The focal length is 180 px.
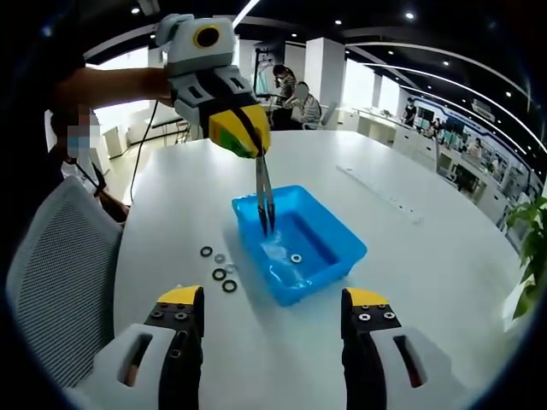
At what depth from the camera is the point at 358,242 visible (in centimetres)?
20.4

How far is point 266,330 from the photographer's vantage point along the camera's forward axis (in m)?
0.162

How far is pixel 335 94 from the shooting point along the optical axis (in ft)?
11.571

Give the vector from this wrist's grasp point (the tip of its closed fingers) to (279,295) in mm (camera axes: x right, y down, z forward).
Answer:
(1, 31, 52)

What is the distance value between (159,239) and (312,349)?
272 millimetres

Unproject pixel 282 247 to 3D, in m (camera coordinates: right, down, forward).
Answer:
(0.011, 0.056, 0.260)

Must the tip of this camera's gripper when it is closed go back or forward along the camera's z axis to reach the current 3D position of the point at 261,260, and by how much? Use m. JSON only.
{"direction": "forward", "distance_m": 0.082}

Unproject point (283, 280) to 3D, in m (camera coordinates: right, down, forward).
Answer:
(0.011, 0.090, 0.215)

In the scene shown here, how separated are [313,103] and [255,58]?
34.95 inches

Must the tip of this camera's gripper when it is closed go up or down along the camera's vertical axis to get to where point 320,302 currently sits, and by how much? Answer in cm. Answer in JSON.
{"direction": "down", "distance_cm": 5.1}

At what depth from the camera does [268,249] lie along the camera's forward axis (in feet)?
0.833

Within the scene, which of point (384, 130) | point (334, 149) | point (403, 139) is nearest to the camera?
point (334, 149)

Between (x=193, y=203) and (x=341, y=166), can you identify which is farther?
(x=341, y=166)

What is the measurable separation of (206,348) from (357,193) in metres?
0.419

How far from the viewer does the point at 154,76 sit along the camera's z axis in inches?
5.46

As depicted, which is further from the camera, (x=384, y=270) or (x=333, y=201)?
(x=333, y=201)

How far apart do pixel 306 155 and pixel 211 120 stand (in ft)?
1.635

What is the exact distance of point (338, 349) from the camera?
142 millimetres

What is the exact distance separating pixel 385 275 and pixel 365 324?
174mm

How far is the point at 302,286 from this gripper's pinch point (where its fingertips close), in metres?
0.040

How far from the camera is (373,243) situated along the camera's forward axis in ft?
0.896

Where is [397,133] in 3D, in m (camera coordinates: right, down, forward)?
(1.747, -1.071, 1.966)

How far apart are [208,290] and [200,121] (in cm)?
18.8

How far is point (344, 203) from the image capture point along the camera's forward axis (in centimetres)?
36.4

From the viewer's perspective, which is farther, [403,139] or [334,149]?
[403,139]

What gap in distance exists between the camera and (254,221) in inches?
11.64

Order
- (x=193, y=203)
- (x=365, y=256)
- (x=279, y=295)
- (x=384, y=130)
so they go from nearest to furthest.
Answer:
(x=279, y=295) < (x=365, y=256) < (x=193, y=203) < (x=384, y=130)
